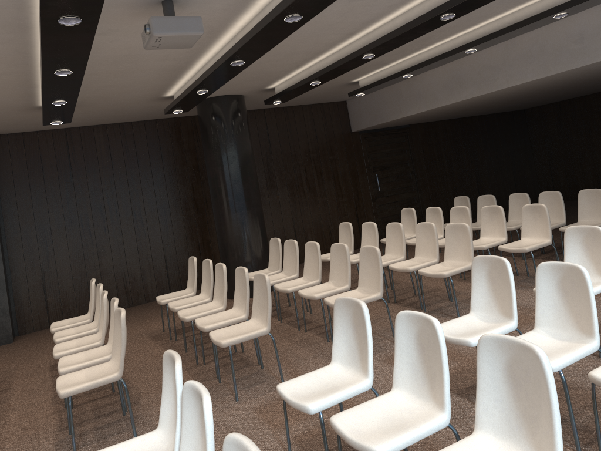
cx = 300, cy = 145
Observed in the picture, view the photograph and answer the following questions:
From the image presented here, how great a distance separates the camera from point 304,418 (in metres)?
3.66

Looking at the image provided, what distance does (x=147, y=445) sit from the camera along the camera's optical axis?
8.78 ft

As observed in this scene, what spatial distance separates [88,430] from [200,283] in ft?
17.0

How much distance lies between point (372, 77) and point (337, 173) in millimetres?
2923

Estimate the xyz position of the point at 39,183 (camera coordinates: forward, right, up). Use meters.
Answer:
(8.34, -4.23, -0.61)

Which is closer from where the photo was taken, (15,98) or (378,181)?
(15,98)

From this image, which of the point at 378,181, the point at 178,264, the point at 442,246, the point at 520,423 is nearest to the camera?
the point at 520,423

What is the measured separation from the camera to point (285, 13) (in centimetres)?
386

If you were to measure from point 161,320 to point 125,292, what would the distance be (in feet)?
5.42

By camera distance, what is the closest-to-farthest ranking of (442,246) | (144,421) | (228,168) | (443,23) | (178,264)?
(144,421)
(443,23)
(442,246)
(228,168)
(178,264)

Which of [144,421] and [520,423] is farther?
[144,421]

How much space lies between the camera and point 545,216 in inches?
241

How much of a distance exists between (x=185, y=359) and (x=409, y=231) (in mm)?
4309

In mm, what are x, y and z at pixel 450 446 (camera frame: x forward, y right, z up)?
(2174, 634, -1270)

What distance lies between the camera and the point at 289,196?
405 inches

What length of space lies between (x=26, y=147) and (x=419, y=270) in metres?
6.47

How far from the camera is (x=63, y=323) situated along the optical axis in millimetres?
6092

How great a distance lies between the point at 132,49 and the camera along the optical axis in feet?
16.0

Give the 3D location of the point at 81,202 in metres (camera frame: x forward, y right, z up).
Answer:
(8.57, -3.65, -0.95)

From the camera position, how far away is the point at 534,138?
13413 mm

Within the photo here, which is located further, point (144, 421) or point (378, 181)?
point (378, 181)

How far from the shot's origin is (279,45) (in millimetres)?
5643

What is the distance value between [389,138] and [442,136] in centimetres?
154
